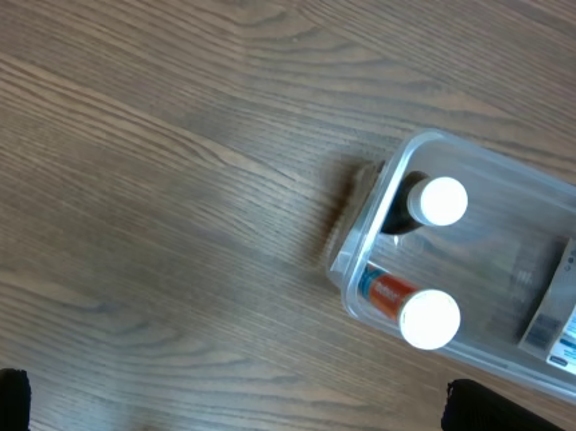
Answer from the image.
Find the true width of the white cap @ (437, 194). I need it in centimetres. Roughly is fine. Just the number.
3
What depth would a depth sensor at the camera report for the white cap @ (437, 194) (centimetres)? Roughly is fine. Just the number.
26
